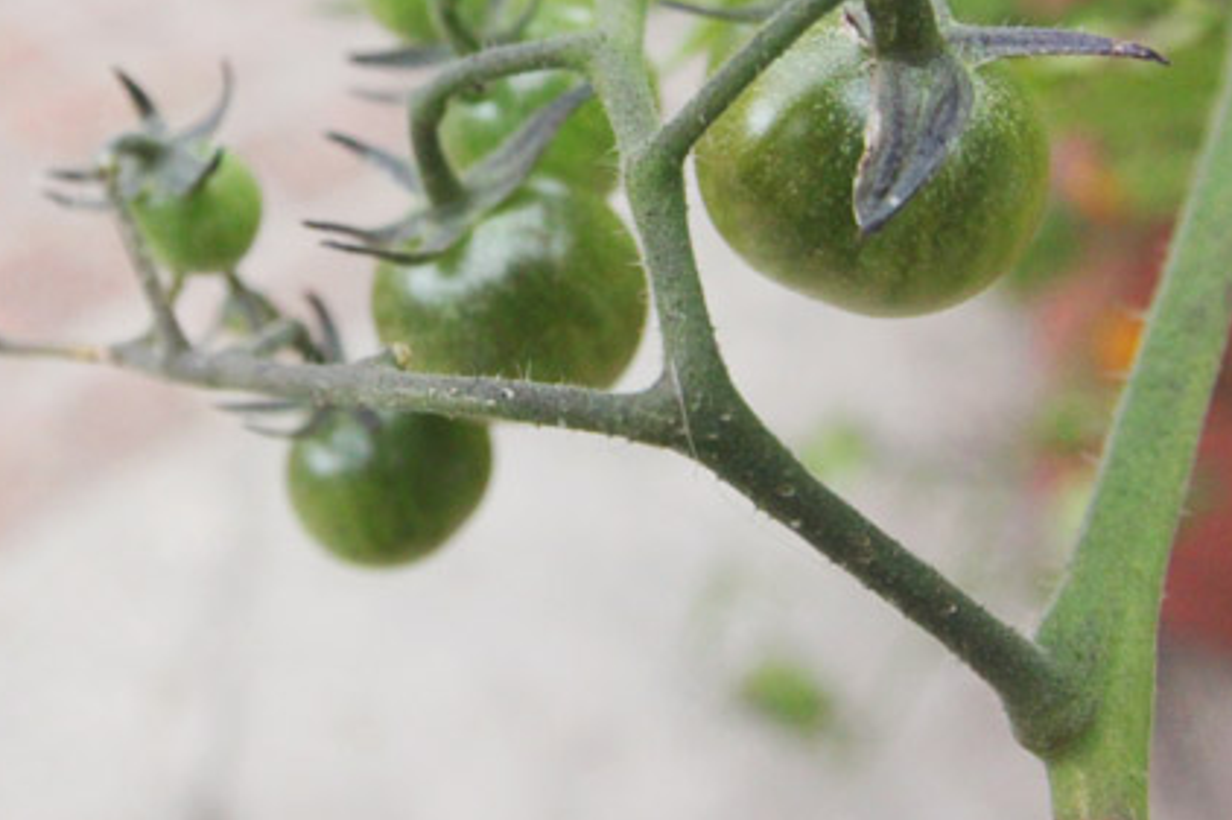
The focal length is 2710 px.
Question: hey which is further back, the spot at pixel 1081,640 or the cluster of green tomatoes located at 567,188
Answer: The cluster of green tomatoes located at 567,188 is deeper.

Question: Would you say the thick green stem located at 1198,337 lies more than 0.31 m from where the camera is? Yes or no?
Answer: No.

